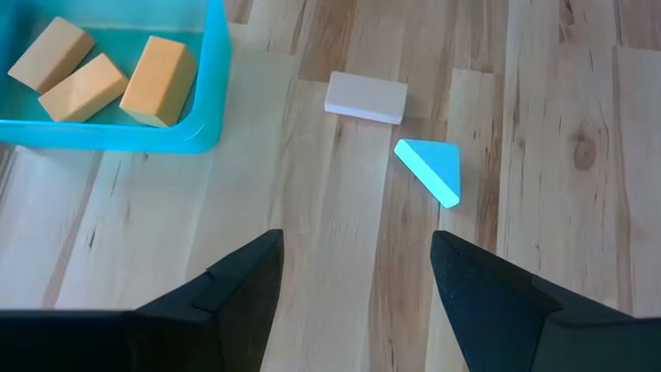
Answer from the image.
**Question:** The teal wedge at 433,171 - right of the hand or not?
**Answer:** yep

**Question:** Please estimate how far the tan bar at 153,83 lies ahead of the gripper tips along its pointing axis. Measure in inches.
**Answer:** The tan bar at 153,83: 6.1 inches.

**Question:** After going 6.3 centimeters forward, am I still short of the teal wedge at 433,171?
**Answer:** yep

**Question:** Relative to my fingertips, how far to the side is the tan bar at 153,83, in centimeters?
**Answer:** Around 14.1 centimeters to the left.

